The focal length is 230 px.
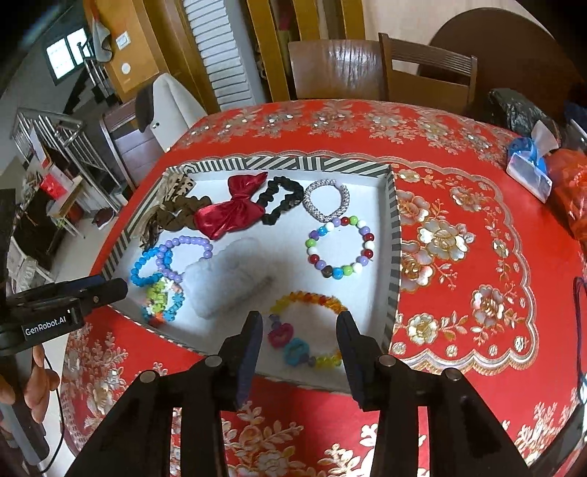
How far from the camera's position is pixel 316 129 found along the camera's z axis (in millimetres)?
348

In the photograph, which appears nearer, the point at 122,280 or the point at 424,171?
the point at 122,280

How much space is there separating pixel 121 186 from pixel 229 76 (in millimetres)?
1616

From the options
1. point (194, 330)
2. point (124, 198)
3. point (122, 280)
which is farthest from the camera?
point (124, 198)

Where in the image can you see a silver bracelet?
(325,202)

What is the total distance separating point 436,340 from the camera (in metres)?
0.160

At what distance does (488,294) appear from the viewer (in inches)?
6.56

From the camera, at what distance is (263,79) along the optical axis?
34.04 inches

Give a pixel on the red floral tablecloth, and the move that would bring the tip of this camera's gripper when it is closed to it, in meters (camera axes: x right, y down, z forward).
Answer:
(459, 239), offset (0.180, -0.060, 0.074)

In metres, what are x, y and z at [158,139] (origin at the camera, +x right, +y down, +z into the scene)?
(-0.539, -0.475, 0.672)

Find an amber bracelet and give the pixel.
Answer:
[308, 297]

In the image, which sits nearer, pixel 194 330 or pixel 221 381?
pixel 221 381

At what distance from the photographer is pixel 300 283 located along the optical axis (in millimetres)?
205

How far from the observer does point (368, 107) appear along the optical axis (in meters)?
0.383

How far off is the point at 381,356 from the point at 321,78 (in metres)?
0.951

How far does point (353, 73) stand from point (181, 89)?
0.637 meters

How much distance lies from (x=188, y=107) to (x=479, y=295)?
0.935 m

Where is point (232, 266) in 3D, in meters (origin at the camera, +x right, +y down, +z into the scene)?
(-0.054, 0.005, 0.186)

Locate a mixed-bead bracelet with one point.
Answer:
(339,246)

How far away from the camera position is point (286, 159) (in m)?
0.250

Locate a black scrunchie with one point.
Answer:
(273,200)

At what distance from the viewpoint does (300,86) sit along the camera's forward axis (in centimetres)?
71.4

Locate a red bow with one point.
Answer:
[229, 213]
